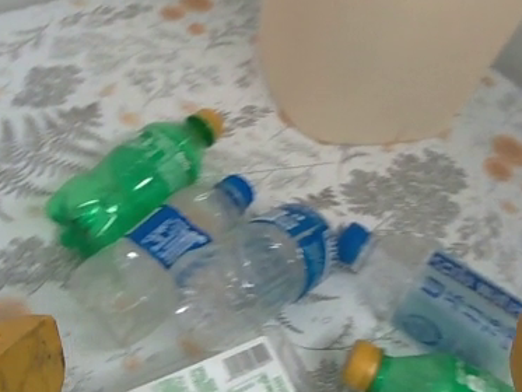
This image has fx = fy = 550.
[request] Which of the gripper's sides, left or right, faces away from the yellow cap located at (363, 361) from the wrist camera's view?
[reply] Left.
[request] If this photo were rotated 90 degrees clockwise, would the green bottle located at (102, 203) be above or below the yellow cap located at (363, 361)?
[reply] Above.
